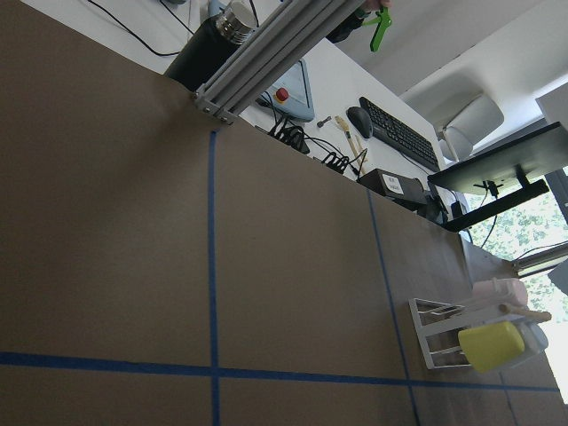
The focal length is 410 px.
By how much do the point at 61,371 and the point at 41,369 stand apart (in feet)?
0.05

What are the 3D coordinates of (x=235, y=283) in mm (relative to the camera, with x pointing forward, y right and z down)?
(536, -63, 89)

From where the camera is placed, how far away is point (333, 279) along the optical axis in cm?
68.2

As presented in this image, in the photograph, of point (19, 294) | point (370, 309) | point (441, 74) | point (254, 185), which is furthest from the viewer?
point (441, 74)

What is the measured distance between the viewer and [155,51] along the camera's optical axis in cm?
76.6

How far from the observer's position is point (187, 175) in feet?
1.82

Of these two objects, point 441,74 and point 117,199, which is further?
point 441,74

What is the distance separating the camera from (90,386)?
1.213 ft

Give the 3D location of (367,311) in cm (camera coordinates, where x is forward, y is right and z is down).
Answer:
(70.9, 14.3, 16.6)

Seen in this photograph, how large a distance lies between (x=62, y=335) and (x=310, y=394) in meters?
0.32

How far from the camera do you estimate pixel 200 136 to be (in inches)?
23.67

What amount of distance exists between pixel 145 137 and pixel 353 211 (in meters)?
0.44

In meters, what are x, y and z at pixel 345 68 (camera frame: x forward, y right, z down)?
(1.372, 0.204, -0.488)

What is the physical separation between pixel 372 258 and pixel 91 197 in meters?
0.52

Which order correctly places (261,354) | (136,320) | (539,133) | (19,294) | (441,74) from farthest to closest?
(441,74), (539,133), (261,354), (136,320), (19,294)

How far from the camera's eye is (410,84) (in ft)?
7.77

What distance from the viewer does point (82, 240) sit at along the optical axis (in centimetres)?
42.1

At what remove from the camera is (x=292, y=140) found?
0.85m

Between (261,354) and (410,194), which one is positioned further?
(410,194)

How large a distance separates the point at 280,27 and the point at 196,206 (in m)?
0.25

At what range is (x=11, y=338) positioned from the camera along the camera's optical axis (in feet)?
1.13

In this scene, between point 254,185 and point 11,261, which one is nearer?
point 11,261

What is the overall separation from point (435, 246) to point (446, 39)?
1.69 meters
